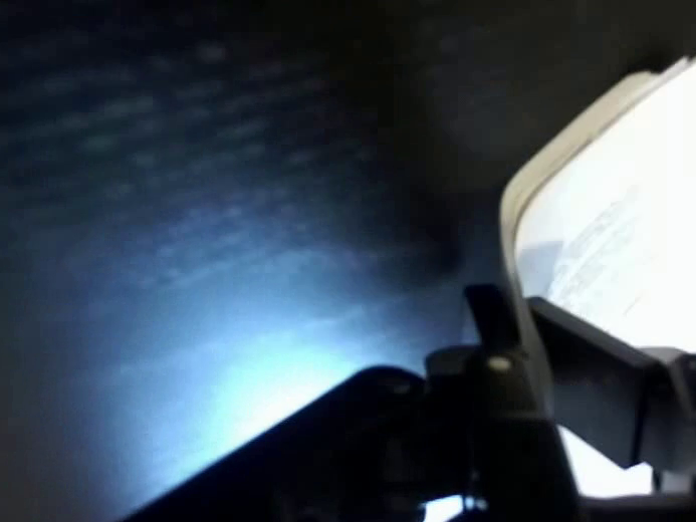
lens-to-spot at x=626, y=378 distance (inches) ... 5.0
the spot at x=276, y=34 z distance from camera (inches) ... 3.9
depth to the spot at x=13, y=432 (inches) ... 4.9
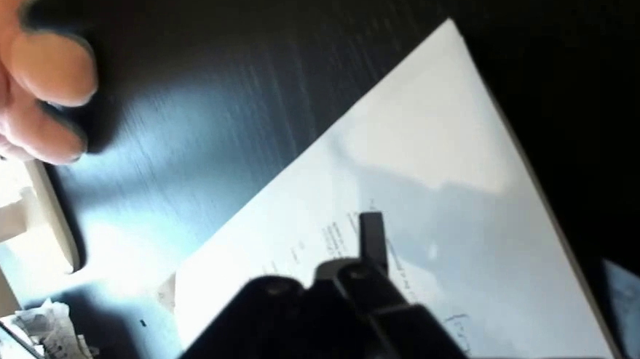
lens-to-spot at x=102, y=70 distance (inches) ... 12.2
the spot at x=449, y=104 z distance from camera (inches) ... 6.4
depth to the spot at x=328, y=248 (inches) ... 9.0
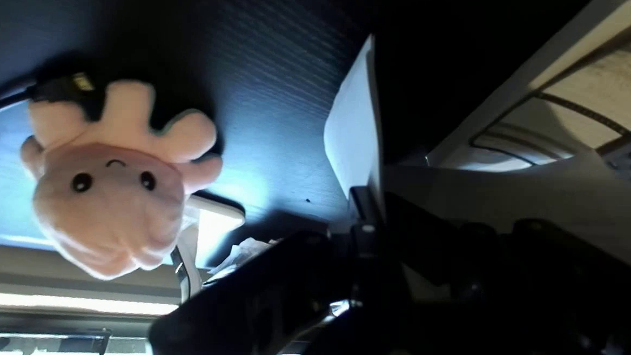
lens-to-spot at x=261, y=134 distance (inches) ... 13.7
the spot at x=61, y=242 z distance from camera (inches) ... 10.5
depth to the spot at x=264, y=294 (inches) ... 3.9
